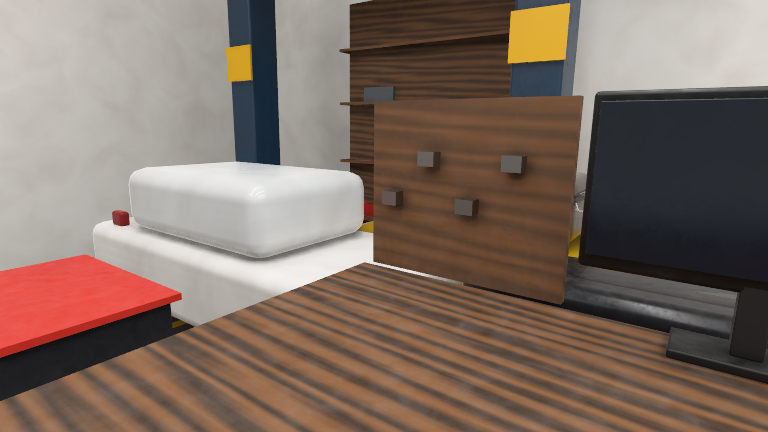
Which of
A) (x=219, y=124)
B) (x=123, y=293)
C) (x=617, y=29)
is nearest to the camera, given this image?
(x=123, y=293)

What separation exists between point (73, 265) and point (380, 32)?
2601 mm

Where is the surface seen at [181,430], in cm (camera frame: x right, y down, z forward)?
(-28.7, 30.4, 63.2)

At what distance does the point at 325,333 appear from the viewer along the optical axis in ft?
3.061

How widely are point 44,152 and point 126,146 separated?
2.143 feet

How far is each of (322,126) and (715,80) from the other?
336.7cm

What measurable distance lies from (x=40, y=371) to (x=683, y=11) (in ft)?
11.928

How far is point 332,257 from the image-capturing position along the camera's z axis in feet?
7.317

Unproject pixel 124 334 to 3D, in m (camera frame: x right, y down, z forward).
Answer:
(-0.689, 0.315, 1.184)

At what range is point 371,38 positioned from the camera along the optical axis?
11.133ft

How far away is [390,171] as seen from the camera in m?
1.338

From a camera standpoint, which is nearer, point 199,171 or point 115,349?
point 115,349

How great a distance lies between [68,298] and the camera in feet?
4.037

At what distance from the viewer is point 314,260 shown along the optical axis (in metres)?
2.177

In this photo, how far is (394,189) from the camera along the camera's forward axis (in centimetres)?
133.9

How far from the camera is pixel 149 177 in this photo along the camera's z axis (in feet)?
8.468

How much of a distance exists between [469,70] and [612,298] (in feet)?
5.921

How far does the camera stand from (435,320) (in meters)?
1.002

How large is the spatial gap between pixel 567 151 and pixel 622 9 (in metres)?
2.621

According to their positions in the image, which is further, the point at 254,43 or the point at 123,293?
the point at 254,43

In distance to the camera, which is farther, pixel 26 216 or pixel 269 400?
pixel 26 216

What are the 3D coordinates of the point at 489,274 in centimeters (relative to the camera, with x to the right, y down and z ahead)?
(28.4, 15.7, 120.0)

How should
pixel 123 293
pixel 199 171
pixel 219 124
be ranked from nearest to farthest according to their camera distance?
pixel 123 293 < pixel 199 171 < pixel 219 124
